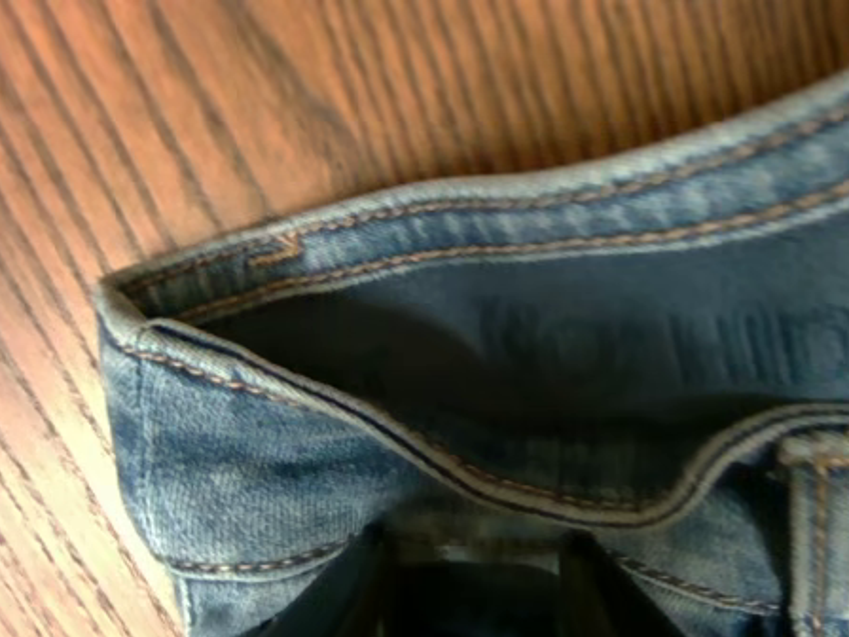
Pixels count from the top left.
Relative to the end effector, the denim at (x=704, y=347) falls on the right.
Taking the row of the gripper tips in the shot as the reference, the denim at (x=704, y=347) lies above it.
